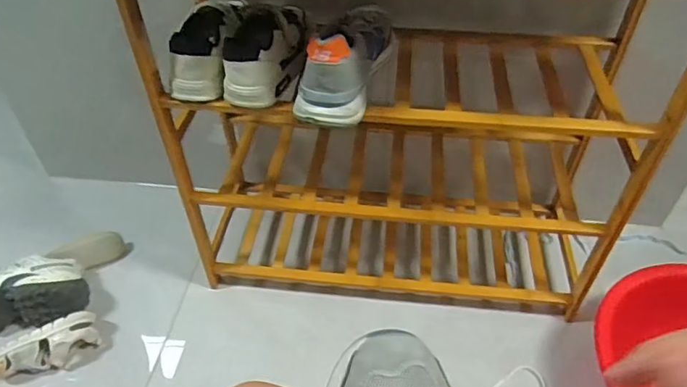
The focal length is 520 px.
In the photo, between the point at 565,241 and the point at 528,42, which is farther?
the point at 565,241

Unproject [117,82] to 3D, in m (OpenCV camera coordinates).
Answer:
(-0.482, -0.236, 1.108)

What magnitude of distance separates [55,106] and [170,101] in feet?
1.971

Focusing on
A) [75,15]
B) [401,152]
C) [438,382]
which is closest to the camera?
[438,382]

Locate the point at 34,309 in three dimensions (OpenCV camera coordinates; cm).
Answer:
(-55.9, 20.9, 93.9)

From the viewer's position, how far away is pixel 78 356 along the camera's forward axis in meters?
0.929

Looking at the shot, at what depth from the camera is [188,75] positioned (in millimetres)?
695

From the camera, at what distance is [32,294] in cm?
92.6

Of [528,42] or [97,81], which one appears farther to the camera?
[97,81]

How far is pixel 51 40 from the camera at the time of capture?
1.071 meters

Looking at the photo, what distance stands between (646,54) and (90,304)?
3.408ft

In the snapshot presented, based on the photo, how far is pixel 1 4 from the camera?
1.019m

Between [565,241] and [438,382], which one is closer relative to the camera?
[438,382]

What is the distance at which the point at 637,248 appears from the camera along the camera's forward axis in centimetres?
110.3

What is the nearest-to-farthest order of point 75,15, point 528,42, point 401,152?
point 528,42 → point 401,152 → point 75,15

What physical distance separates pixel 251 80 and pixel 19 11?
685 millimetres

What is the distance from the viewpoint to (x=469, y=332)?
93.1cm

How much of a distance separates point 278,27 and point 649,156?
0.523m

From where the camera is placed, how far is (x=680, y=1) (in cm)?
72.1

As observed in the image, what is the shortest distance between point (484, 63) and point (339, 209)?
1.057 feet

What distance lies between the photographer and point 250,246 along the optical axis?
106.3cm

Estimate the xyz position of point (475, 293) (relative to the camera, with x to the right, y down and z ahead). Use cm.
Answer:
(24.9, 19.0, 97.9)

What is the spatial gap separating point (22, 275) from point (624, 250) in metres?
1.190
